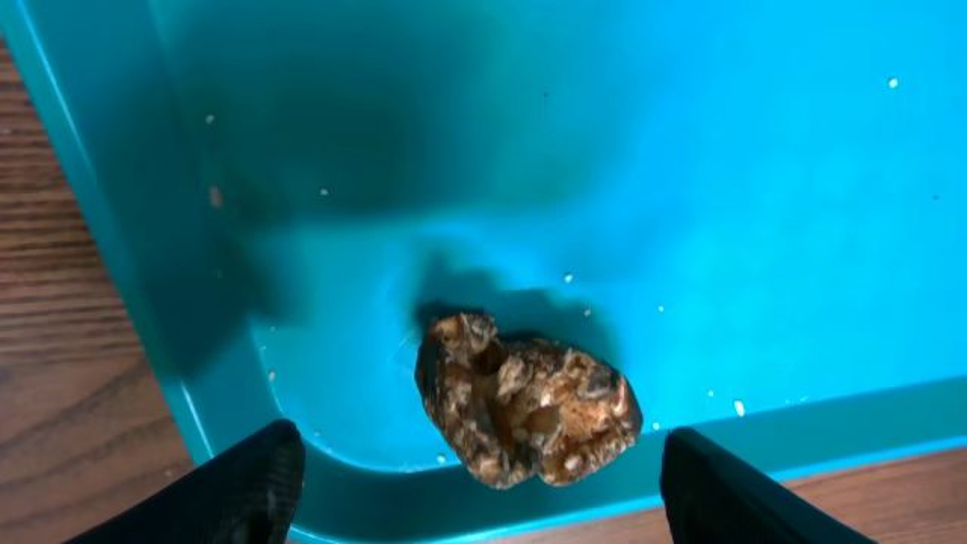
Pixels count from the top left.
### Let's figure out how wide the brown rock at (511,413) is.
34 mm

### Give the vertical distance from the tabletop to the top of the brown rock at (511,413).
40 mm

